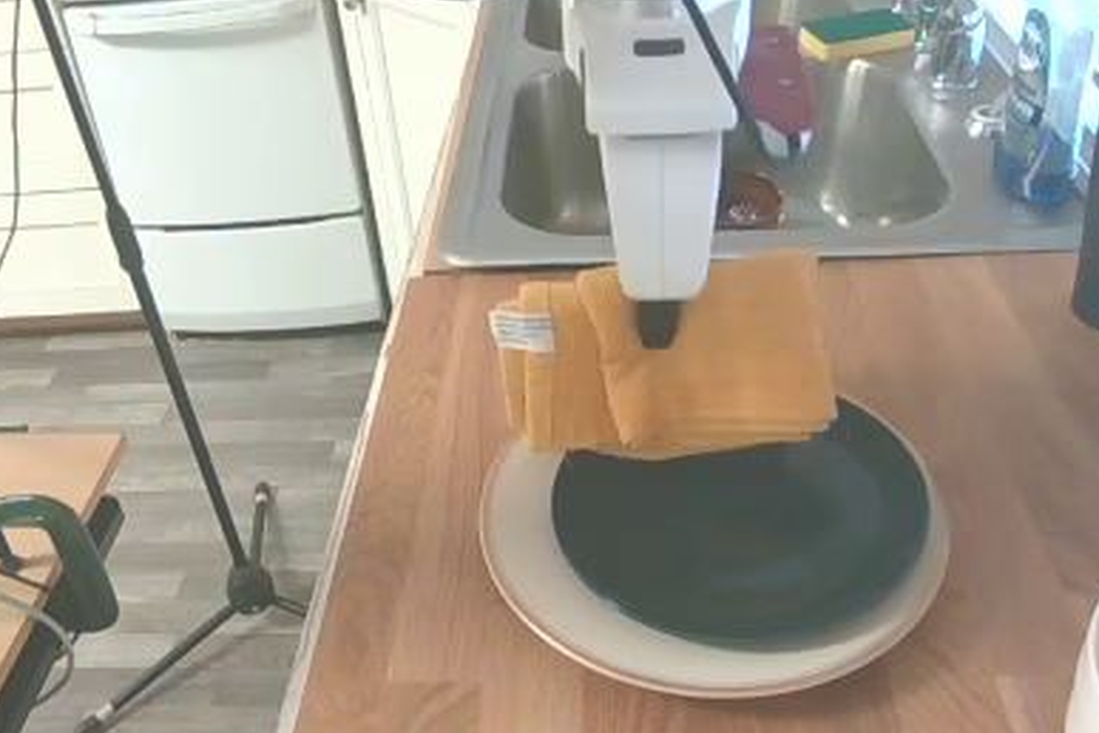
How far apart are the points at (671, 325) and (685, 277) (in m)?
0.132
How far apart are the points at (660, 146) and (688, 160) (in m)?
0.014
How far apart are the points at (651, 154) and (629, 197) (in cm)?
2.0
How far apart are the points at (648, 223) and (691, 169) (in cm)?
2.9
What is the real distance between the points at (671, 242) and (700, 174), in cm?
3.3
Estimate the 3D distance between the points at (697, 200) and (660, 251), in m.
0.028
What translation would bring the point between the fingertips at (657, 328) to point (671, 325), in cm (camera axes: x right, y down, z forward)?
0.5, -0.3, -1.8
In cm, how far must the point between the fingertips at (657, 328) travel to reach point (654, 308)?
3.0
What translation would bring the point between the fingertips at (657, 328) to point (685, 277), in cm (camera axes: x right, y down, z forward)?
-1.1, -3.2, -14.6
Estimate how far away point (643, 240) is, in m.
0.477
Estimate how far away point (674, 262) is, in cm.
48.0
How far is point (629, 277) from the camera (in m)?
0.487
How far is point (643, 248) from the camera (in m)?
0.479
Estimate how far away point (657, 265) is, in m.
0.482
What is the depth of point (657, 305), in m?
0.601
